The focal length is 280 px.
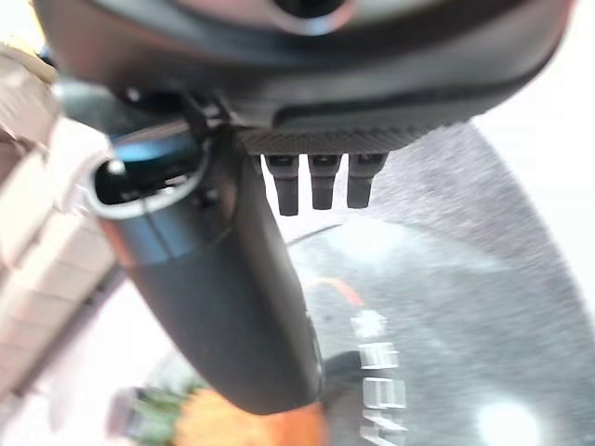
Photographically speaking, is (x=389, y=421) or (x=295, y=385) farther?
(x=389, y=421)

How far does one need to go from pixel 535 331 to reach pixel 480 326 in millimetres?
36

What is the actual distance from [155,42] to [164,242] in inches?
1.14

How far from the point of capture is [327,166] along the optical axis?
128 mm

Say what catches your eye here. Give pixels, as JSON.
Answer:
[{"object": "pineapple", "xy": [222, 426]}]

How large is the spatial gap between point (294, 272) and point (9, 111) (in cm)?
194.0

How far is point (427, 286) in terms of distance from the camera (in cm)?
25.3

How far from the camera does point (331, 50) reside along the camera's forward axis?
0.040 m

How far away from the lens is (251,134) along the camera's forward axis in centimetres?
6.0

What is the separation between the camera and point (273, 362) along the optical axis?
0.069 metres

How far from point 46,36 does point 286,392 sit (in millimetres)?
89

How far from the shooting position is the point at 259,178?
66 mm

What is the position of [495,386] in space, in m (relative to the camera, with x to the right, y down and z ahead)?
(0.140, 0.110, 0.194)

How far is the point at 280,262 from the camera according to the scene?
0.065m

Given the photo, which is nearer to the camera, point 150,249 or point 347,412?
point 150,249

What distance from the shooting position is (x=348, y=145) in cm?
7.2

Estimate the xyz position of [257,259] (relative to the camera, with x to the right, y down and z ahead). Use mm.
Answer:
(-8, 6, 57)

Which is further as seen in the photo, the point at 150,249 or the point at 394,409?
the point at 394,409
